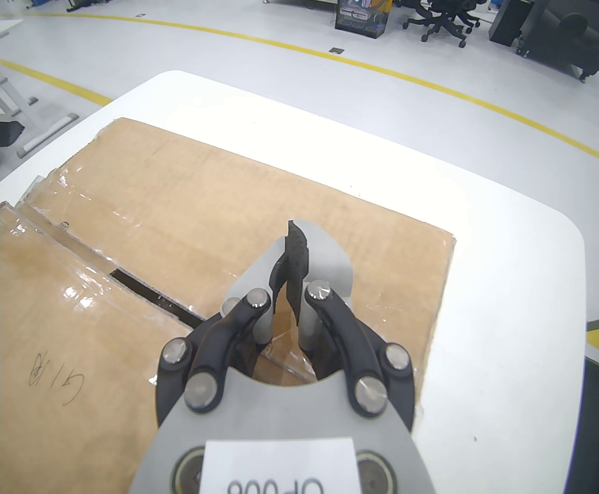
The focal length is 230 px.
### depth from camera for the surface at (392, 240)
0.14 meters

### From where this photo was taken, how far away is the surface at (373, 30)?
2.06 meters

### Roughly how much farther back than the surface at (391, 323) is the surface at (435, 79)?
1.59 meters

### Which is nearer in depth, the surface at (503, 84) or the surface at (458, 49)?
the surface at (503, 84)

